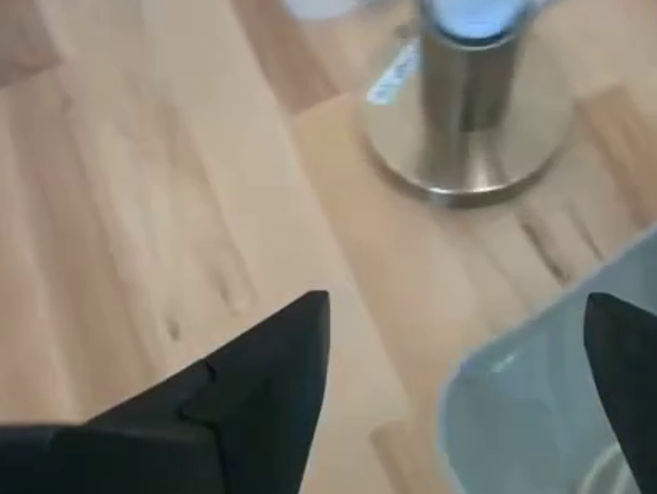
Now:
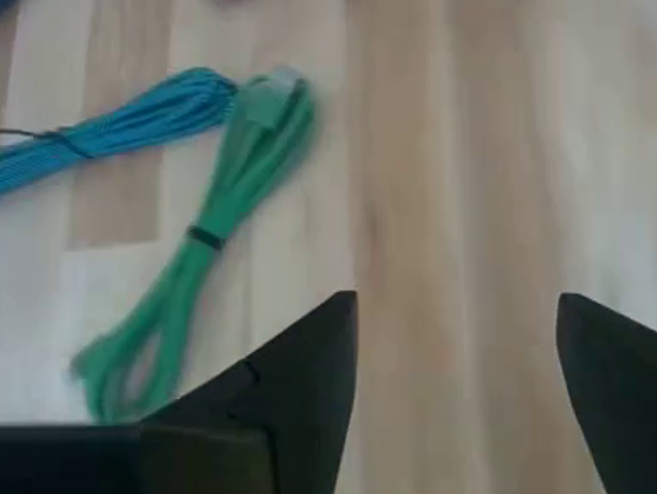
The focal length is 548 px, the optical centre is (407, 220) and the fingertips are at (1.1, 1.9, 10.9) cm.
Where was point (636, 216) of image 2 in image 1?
[182, 256]
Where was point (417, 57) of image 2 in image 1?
out of view
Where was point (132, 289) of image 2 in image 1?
out of view
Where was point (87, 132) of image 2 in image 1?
out of view
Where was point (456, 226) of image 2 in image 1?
[45, 312]
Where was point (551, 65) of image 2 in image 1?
[101, 156]
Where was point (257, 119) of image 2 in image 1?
out of view
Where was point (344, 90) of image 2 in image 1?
out of view
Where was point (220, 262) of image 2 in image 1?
out of view
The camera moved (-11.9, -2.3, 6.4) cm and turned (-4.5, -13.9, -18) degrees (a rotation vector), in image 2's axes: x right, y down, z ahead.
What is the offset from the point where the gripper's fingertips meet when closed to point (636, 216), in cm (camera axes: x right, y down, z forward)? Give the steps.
Same point in image 1: (182, 256)
Lens distortion: small
Corrected for the turn = (182, 256) rotated by (4.5, 13.9, 18) degrees = (330, 166)
Disparity in x = 330 - 636 = -306 px
Pixels from centre = 330 - 407 = -77 px
Depth = (focal length * move right - pixels from centre * move ahead) / disparity = (548 * (-11.9) - (-77) * 6.4) / (-306) = (-6521.2 - (-492.8)) / (-306) = -6028.4 / (-306) = 19.7 cm
Right of the camera = (x - centre x) * depth / focal length = (636 - 407) * 19.7 / 548 = 8.2 cm
Down from the camera = (y - centre y) * depth / focal length = (216 - 220) * 19.7 / 548 = -0.1 cm
From the fingertips = (right, down, depth) - fingertips = (8.2, -0.1, 19.7) - (1.1, 1.9, 10.9) = (7.1, -2.0, 8.8) cm
Between the fingers? no
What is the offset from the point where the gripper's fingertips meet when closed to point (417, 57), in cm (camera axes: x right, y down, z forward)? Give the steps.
Same point in image 1: out of view, so can't triangulate
Estimated depth ≈ 23.2 cm
Right of the camera = (x - centre x) * depth / focal length = (417 - 407) * 23.2 / 548 = 0.4 cm
Down from the camera = (y - centre y) * depth / focal length = (57 - 220) * 23.2 / 548 = -6.9 cm
From the fingertips = (right, down, depth) - fingertips = (0.4, -6.9, 23.2) - (1.1, 1.9, 10.9) = (-0.7, -8.8, 12.3) cm
Between the fingers? no
